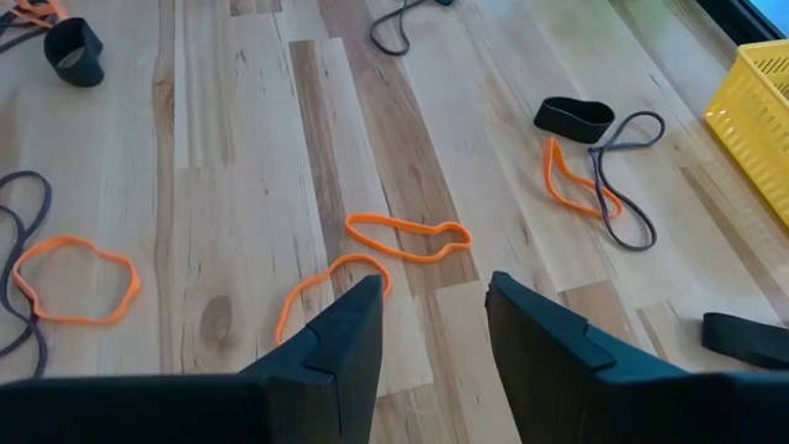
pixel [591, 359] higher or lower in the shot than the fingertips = Lower
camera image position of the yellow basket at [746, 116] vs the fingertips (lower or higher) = Higher
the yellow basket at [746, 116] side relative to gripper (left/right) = Right
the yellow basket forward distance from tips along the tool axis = 19.9cm
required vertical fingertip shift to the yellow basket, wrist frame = 2.6cm up
